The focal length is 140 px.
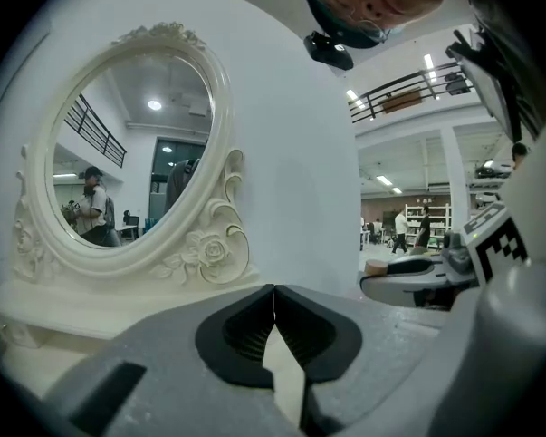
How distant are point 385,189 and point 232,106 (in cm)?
566.7

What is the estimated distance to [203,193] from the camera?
0.255 m

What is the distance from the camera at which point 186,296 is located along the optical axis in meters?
0.243

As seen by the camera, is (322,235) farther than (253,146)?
Yes

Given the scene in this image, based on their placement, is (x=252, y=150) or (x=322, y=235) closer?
(x=252, y=150)

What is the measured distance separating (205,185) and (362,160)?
4214 mm

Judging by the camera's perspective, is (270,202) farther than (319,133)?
No

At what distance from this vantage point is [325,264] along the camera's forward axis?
53.7cm

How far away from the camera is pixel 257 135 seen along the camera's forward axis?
1.193ft

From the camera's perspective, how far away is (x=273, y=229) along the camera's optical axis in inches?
15.83

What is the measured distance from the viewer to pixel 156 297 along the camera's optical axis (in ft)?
0.693

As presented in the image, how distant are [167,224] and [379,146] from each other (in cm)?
361.2

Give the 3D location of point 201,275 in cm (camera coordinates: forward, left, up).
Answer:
(26.4, 15.5, -12.3)

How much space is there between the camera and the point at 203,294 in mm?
263

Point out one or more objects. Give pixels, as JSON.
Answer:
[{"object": "carved oval mirror", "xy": [129, 152]}]

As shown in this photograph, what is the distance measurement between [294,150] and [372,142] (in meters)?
3.008

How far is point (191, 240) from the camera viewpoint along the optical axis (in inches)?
10.07

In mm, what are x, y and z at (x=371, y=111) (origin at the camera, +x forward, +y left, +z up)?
(2129, -2152, 2353)
